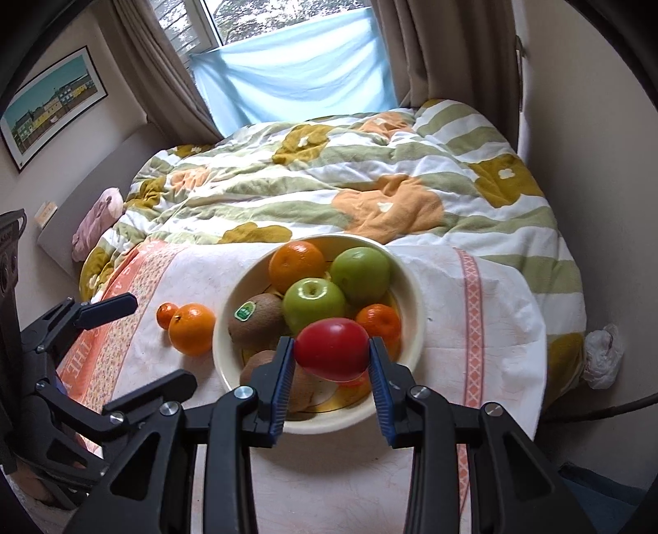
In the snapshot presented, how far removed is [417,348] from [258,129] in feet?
4.030

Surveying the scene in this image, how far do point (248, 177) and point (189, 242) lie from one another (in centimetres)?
30.6

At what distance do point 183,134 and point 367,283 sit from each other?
1.703m

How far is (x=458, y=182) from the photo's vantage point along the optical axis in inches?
21.06

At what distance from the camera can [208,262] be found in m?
0.352

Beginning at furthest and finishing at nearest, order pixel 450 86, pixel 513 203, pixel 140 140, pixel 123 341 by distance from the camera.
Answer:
pixel 140 140 > pixel 450 86 > pixel 513 203 > pixel 123 341

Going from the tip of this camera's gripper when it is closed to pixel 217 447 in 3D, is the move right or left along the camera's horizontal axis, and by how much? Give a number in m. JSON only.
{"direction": "left", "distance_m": 0.032}

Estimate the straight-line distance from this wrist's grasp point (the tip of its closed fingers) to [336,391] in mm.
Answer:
91

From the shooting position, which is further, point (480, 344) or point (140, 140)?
point (140, 140)

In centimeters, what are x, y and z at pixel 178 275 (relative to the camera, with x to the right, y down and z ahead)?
(-24.3, -0.9, 35.5)

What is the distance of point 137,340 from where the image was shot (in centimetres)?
29.9

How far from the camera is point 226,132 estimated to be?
53.39 inches

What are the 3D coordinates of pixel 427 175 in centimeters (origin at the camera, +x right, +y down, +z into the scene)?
(25.4, -27.2, 57.6)

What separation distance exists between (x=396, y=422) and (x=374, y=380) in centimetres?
2.9

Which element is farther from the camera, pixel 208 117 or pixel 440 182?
pixel 208 117

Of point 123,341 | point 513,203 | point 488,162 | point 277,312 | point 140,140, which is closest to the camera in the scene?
point 277,312

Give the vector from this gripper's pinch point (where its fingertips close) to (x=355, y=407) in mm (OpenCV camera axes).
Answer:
(19, 60, 46)

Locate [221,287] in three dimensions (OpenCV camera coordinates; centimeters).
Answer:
(-14.2, 0.9, 31.3)

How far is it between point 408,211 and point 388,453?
49.5cm

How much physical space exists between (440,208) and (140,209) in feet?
3.917

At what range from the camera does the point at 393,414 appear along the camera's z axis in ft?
0.235

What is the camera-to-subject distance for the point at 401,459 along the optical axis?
15.8 centimetres

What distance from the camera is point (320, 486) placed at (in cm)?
15.7

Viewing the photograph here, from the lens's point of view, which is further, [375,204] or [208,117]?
[208,117]

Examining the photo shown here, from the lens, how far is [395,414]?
0.236 feet

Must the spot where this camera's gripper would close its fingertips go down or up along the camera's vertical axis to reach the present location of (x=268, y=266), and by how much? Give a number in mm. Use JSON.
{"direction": "up", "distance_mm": 51}

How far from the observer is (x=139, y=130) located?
3.469 feet
